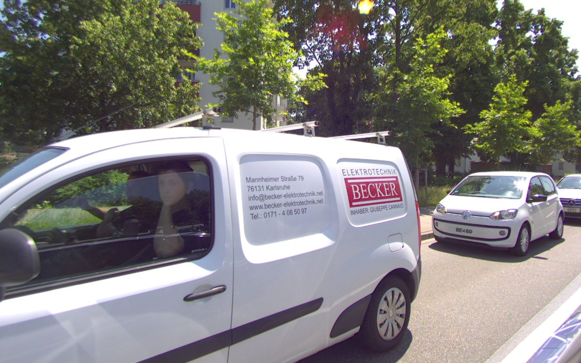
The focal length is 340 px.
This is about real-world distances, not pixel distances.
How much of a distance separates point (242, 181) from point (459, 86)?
26.4m

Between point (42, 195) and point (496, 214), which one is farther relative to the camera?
point (496, 214)

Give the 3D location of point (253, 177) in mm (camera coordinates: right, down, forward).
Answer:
(-231, -23, 2109)

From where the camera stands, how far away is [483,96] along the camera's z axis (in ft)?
76.6

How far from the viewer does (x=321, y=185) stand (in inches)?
97.9

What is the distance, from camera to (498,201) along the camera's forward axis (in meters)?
6.26

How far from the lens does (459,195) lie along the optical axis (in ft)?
22.9

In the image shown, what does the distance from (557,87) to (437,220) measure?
1414 inches

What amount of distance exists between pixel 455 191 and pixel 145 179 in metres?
7.10

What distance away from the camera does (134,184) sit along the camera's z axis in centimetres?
172

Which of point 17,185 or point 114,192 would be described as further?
point 114,192

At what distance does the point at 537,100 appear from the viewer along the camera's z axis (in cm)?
3244

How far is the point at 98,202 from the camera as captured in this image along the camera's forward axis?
2.72 m

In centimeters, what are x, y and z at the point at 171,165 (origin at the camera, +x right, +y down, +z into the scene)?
(-71, -10, 201)

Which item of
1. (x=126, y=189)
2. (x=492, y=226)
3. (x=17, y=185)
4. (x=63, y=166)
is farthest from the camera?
(x=492, y=226)

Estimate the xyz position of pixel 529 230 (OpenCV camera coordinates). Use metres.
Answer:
(4.31, 0.84, 6.11)

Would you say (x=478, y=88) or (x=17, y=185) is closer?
(x=17, y=185)

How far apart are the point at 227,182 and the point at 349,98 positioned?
46.7ft

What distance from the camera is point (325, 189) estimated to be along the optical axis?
8.14 feet

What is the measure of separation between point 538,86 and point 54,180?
39043 millimetres

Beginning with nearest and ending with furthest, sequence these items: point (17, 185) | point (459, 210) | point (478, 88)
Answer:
1. point (17, 185)
2. point (459, 210)
3. point (478, 88)

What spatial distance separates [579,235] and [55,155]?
1001 centimetres

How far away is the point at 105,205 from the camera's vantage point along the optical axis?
9.36 feet
